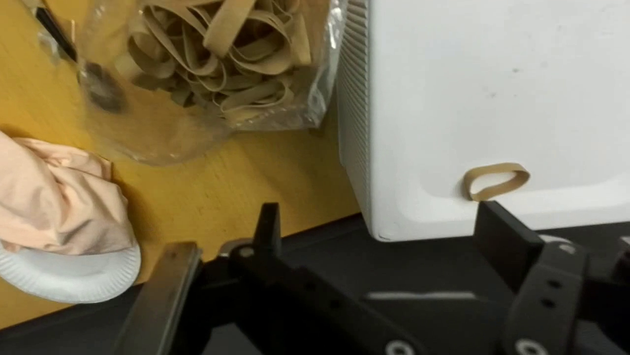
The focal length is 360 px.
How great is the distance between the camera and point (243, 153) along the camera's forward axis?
18.27 inches

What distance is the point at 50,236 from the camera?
1.345 feet

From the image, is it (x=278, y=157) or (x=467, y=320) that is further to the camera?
(x=278, y=157)

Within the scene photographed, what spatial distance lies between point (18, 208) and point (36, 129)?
0.330 ft

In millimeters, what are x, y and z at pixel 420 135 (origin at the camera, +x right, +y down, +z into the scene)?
(85, -34, 290)

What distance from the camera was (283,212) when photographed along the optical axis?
51.2cm

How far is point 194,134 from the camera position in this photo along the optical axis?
0.444 metres

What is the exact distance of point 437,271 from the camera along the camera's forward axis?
55.4 cm

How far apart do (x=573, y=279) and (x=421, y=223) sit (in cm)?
23.2

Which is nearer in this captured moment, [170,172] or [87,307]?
[170,172]

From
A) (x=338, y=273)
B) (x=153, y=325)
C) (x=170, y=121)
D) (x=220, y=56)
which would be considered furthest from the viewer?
(x=338, y=273)

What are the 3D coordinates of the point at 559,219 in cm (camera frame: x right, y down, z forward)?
(23.0, 3.9, 33.8)

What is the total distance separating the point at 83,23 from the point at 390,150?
343 millimetres

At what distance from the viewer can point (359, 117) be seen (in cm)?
30.7

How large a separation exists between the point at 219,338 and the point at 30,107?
1.334 feet

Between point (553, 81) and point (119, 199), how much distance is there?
18.38 inches

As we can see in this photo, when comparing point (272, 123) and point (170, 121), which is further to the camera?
point (170, 121)

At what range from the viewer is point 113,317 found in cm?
59.8

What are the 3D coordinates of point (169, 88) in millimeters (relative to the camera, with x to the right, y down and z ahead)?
(-117, -71, 291)

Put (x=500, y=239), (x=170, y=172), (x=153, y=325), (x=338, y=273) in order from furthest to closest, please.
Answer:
1. (x=338, y=273)
2. (x=170, y=172)
3. (x=500, y=239)
4. (x=153, y=325)

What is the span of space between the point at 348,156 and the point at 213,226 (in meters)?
0.240

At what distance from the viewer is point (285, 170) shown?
1.568 feet

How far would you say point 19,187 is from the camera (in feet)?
1.260
